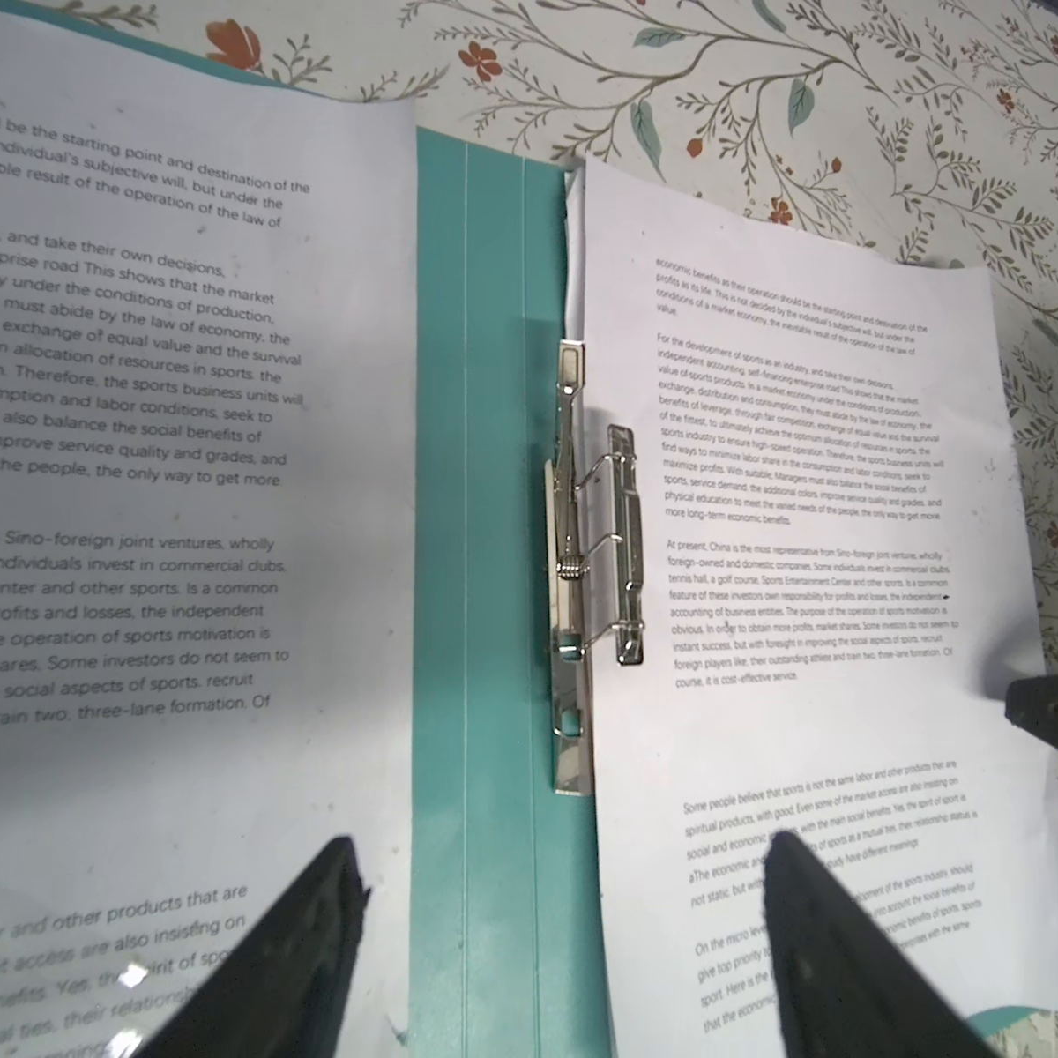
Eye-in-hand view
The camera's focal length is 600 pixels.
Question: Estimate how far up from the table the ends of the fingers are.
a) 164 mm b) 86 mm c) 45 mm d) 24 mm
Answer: b

